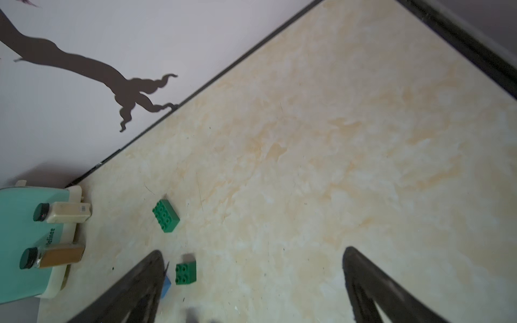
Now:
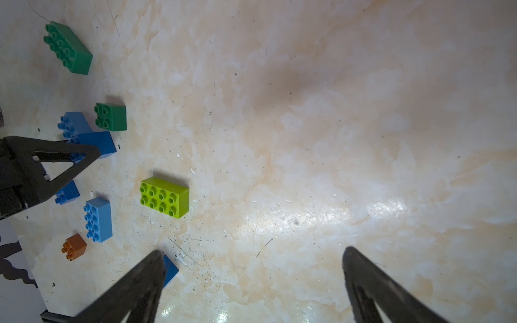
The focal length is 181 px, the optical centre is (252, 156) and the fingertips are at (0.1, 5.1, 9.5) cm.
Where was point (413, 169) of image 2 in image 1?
out of view
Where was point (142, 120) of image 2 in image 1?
[209, 273]
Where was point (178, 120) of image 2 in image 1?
[239, 276]
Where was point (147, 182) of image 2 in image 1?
out of view
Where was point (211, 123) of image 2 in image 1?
[266, 283]
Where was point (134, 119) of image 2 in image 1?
[202, 271]
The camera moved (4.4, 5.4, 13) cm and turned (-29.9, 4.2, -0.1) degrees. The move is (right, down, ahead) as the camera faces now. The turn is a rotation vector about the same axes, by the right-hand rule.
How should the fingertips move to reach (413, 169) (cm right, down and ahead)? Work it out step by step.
Same point in image 1: out of view, so can't triangulate
Depth by eye ~ 14.5 cm
Right of the camera = (x - centre x) * depth / focal length = (413 - 252) * 14.5 / 181 = 12.9 cm
Down from the camera = (y - centre y) * depth / focal length = (169 - 156) * 14.5 / 181 = 1.0 cm
From the fingertips = (right, down, depth) - fingertips = (12.9, 1.0, 14.5) - (0.1, 5.1, 9.5) = (12.8, -4.1, 5.0) cm
Between the fingers? no
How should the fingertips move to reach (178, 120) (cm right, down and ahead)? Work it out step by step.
Same point in image 1: (239, 276)
Lens distortion: small
Without the rotation = (239, 276) rotated by (29.9, -4.2, 0.1) degrees = (228, 168)
Parallax in x = 228 - 178 = 50 px
Pixels from centre = 228 - 252 = -24 px
Depth = (focal length * move right - pixels from centre * move ahead) / parallax = (181 * 4.4 - (-24) * 13) / 50 = (796.4 - (-312)) / 50 = 1108.4 / 50 = 22.2 cm
Right of the camera ~ -9.1 cm
Down from the camera ~ -4.1 cm
From the fingertips = (right, down, depth) - fingertips = (-9.1, -4.1, 22.2) - (0.1, 5.1, 9.5) = (-9.2, -9.2, 12.7) cm
Between the fingers? no
